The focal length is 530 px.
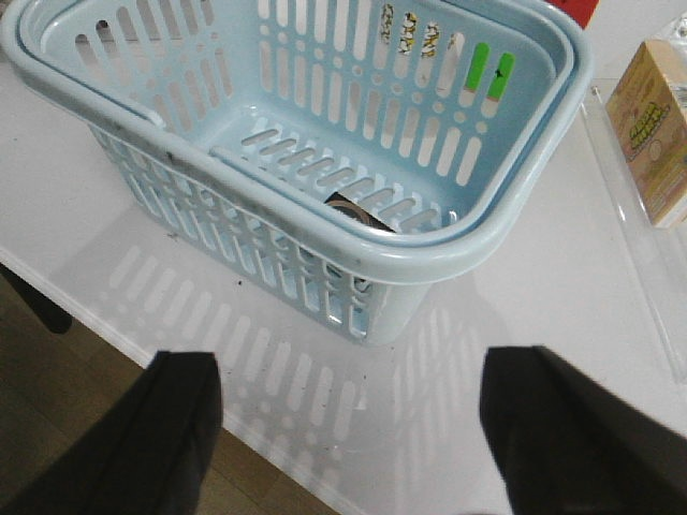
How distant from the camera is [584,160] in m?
0.525

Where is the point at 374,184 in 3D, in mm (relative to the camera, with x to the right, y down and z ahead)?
(31, -56, 485)

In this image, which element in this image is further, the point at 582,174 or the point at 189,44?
the point at 582,174

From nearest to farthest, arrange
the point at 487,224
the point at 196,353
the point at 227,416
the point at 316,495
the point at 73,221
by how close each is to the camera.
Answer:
the point at 196,353
the point at 487,224
the point at 316,495
the point at 227,416
the point at 73,221

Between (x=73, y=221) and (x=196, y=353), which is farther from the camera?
(x=73, y=221)

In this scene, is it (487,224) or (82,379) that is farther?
(82,379)

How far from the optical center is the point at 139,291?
424mm

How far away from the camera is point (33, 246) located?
44.3cm

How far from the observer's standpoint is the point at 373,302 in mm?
317

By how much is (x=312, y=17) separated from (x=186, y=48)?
106mm

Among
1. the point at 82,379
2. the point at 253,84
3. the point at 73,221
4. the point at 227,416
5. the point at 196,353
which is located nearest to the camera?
the point at 196,353

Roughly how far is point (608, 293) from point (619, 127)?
0.187 m

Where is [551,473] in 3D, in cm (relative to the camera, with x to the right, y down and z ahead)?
(3.0, 3.3, 7.7)

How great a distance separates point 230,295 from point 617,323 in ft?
1.022

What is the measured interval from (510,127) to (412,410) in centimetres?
21.5

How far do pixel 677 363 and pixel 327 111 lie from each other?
1.163ft

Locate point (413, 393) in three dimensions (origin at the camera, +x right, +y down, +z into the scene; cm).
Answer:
(5.4, 10.9, 38.9)

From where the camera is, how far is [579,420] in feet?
0.283

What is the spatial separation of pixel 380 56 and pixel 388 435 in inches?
11.38

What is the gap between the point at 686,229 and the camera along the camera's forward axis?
481mm

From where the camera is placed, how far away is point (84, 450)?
8.1 cm

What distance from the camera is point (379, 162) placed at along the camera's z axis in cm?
49.2

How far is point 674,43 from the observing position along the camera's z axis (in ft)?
1.614
